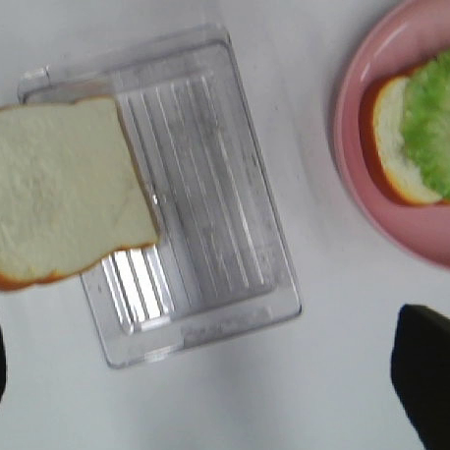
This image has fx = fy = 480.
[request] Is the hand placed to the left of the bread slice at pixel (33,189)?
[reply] no
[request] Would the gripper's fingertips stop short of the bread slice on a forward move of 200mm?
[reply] no
